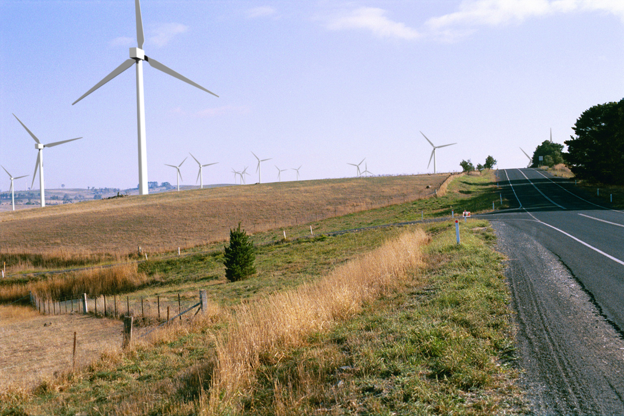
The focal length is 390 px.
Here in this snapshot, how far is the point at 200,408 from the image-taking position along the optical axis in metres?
5.44

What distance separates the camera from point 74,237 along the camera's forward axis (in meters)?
54.1

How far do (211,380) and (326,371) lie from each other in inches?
76.0

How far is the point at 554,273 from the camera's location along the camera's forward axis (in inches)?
453

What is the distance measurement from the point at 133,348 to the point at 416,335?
35.4ft

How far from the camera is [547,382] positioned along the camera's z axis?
17.1ft

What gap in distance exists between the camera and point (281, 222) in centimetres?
5522

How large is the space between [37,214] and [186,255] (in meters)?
57.6

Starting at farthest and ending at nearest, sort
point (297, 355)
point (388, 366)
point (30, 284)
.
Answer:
point (30, 284)
point (297, 355)
point (388, 366)

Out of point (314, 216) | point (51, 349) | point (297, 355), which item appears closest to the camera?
point (297, 355)

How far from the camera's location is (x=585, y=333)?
6797 millimetres

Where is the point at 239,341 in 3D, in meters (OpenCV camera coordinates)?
(-1.45, 2.68, 7.73)

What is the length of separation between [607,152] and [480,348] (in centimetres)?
5634

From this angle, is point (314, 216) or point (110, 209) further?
point (110, 209)

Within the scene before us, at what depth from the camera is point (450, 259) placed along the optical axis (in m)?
14.0

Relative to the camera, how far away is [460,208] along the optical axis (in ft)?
151

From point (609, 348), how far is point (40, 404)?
11745 mm

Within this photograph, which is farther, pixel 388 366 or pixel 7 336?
pixel 7 336

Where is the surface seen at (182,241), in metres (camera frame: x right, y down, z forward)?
(-16.33, 4.24, 48.97)

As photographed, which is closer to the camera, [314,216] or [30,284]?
[30,284]

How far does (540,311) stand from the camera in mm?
8039

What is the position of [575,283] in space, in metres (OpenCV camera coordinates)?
(6.95, 1.99, 10.21)

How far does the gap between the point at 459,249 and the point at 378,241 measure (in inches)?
599
